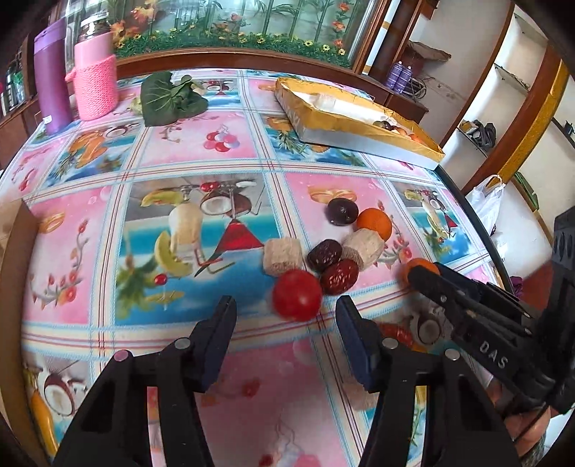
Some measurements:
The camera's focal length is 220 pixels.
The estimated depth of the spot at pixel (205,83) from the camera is 315 millimetres.
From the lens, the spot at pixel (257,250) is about 157 millimetres away.
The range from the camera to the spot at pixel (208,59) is 759 millimetres.
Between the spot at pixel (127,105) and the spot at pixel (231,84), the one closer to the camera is the spot at pixel (127,105).
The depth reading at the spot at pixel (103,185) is 152 millimetres.
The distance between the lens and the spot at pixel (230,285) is 137 millimetres.
